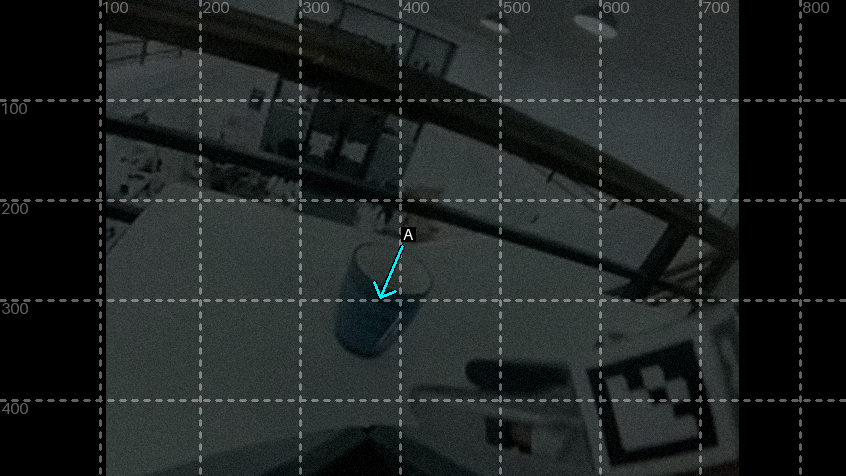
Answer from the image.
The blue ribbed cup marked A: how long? 104mm, roughly.
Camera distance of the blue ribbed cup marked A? Close to 324mm.
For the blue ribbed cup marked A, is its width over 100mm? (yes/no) No
